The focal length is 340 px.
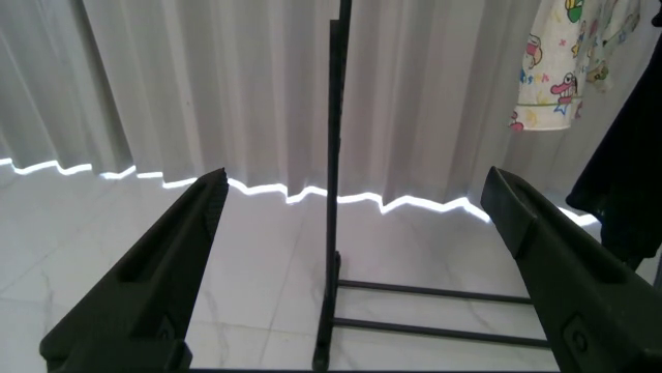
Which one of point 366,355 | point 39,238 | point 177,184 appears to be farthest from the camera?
point 177,184

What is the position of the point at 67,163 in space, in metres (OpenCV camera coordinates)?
(-1.184, -0.113, 1.521)

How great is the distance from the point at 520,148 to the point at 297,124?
2.917 ft

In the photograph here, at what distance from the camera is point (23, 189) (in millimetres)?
1376

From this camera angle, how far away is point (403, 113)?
4.228 ft

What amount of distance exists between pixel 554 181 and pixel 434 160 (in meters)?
0.514

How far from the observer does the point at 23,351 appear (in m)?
0.805

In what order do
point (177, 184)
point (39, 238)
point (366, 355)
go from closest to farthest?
point (366, 355) → point (39, 238) → point (177, 184)

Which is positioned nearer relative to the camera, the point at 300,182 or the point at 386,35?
the point at 386,35

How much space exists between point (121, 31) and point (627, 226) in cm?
159.4

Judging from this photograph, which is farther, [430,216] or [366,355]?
[430,216]

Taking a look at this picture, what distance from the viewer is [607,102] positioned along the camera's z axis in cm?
119.4

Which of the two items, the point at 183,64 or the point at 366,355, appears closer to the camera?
the point at 366,355

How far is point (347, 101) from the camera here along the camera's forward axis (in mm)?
1290

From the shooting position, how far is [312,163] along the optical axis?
4.714 ft

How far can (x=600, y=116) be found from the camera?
1.221 meters

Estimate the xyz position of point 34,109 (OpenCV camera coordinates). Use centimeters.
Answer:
(-124.3, -33.5, 141.6)

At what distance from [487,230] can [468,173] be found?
25.8 centimetres

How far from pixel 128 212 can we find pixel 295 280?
2.379 feet

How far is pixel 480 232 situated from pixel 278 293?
78.7 cm

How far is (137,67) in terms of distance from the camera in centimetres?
127.5

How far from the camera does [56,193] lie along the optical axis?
1.355 meters

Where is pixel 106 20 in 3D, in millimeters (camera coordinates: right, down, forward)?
(-799, -606, 1203)
